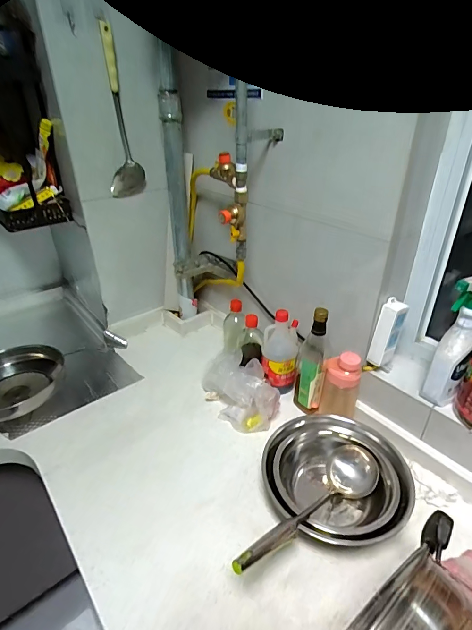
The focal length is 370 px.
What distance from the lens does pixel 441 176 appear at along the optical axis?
647mm

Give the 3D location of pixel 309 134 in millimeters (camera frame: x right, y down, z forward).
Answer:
(143, -353, 719)

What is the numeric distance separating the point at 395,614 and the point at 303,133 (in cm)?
73.8

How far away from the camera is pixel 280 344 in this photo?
828 mm

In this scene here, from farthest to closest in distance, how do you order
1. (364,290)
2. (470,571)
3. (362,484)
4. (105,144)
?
(105,144), (364,290), (362,484), (470,571)

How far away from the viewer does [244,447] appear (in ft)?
2.469

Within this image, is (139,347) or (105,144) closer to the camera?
(105,144)

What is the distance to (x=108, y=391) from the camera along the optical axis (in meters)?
0.895

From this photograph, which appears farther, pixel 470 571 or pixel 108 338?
pixel 108 338

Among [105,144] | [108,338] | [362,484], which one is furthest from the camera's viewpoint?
[108,338]

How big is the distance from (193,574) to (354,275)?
61.5 cm

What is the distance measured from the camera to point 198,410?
841mm

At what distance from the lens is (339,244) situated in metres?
0.793

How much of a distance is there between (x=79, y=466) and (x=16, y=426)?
18.0 centimetres

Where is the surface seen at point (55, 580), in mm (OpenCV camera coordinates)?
(-564, 831, 1153)

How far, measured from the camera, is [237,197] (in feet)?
2.495

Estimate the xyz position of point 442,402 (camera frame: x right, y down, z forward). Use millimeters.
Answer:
(374, 159, 667)

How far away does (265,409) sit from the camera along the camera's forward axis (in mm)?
778

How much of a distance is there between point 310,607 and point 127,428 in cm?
46.7

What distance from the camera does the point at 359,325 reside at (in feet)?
2.563

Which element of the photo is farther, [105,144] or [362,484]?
[105,144]

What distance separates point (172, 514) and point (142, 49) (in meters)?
1.021

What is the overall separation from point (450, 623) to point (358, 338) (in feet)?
1.671
